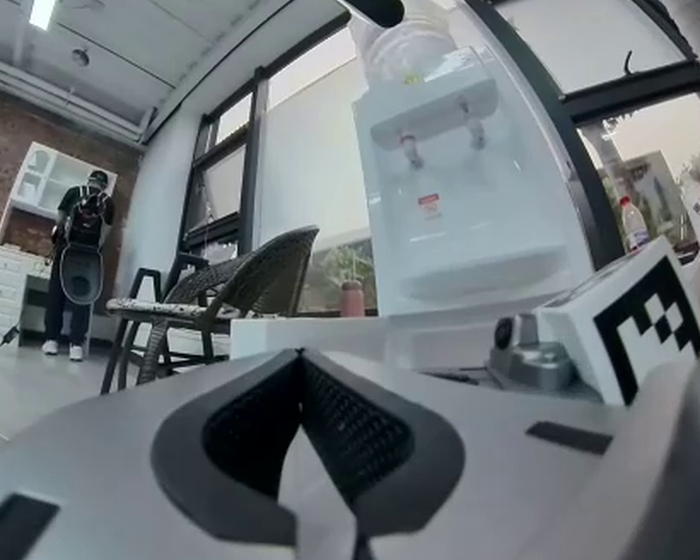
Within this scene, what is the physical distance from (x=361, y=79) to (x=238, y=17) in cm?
142.3

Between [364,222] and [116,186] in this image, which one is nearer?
[364,222]

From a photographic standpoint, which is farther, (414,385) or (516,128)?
(516,128)

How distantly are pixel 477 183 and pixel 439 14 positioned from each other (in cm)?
56.8

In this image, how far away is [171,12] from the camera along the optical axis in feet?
3.578

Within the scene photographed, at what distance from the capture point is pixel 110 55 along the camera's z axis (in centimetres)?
120.5

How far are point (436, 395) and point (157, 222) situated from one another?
7.875 ft

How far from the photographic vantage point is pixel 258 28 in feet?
4.535

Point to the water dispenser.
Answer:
(443, 186)

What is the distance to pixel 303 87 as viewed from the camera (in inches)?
60.22

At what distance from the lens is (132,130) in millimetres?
1939

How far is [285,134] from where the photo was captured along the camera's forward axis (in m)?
1.539

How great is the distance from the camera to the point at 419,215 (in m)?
0.419

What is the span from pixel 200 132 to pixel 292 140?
4.869ft

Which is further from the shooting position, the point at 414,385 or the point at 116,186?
the point at 116,186

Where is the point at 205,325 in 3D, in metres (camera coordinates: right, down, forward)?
(-0.248, 0.089, 0.412)

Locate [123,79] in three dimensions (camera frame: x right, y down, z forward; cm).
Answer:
(-235.6, -208.2, 152.9)

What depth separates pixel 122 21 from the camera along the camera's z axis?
3.133 feet
